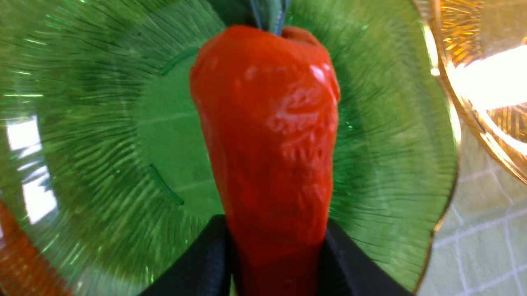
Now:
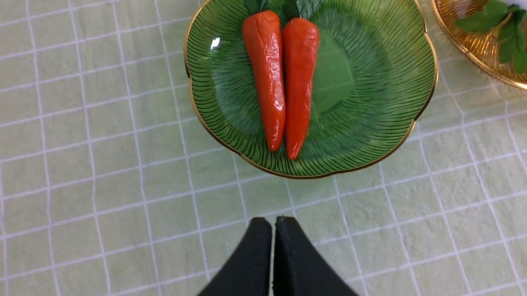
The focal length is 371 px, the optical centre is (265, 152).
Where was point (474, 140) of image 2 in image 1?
[469, 258]
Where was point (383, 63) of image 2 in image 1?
[357, 132]
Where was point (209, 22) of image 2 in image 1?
[12, 28]
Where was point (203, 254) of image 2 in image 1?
out of view
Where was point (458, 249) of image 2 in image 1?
out of view
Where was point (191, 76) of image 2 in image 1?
out of view
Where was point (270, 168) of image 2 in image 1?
out of view
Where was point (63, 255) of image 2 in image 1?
out of view
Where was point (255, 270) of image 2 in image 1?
on the gripper
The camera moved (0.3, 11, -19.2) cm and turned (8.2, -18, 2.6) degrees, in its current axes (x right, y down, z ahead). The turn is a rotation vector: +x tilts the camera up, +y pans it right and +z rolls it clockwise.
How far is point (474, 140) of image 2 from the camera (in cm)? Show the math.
Same point in image 1: (469, 258)
Lens distortion: small
Without the rotation = (469, 258) rotated by (-8.2, 18, -2.6) degrees = (691, 344)
Parallax in x = 691 - 474 = 217 px
Pixels from centre = 691 - 265 = 426 px
Depth = (focal length * move right - pixels from centre * move ahead) / parallax = (371 * 0.3 - 426 * (-19.2)) / 217 = (111.3 - (-8179.2)) / 217 = 8290.5 / 217 = 38.2 cm
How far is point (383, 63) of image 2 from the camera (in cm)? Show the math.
Same point in image 1: (357, 132)
Lens distortion: small
Without the rotation = (357, 132) rotated by (-8.2, 18, -2.6) degrees = (497, 179)
Parallax in y = 179 - 63 = 116 px
Pixels from centre = 179 - 152 = 27 px
Depth = (focal length * move down - pixels from centre * move ahead) / parallax = (371 * 11 - 27 * (-19.2)) / 116 = (4081 - (-518.4)) / 116 = 4599.4 / 116 = 39.6 cm
